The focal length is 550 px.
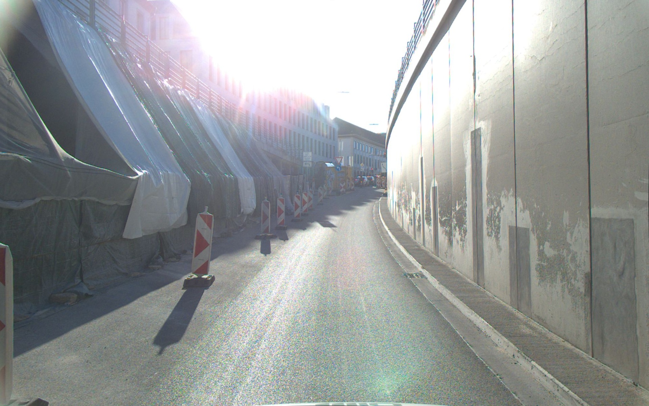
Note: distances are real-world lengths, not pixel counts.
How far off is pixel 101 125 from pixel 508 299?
7921mm

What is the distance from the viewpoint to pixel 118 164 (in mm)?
10635

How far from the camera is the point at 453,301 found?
26.7ft

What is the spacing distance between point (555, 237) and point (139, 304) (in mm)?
5627

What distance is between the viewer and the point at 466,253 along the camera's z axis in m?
10.0

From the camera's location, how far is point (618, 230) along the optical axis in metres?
4.64

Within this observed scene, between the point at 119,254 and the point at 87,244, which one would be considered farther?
the point at 119,254

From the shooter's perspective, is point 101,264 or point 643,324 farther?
point 101,264

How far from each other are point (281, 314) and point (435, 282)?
3636 mm

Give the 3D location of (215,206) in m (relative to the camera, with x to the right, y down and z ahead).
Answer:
(-3.32, 0.19, 15.80)

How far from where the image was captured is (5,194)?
6594mm

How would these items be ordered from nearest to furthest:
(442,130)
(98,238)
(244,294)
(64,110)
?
(244,294) < (98,238) < (442,130) < (64,110)

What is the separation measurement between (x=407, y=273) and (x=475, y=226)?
85.8 inches

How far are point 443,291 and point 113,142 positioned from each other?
262 inches

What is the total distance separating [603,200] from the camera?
16.0 ft

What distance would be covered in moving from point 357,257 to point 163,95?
323 inches

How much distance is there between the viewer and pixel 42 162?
7.27 metres

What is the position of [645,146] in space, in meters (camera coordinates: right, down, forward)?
(2.44, -0.39, 4.23)

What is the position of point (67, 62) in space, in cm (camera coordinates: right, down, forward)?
(-528, -262, 1099)

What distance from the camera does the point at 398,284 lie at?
31.9 ft

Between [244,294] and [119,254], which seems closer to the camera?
[244,294]

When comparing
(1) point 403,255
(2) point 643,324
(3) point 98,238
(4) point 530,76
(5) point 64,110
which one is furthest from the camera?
(5) point 64,110

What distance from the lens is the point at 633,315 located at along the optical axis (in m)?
4.43
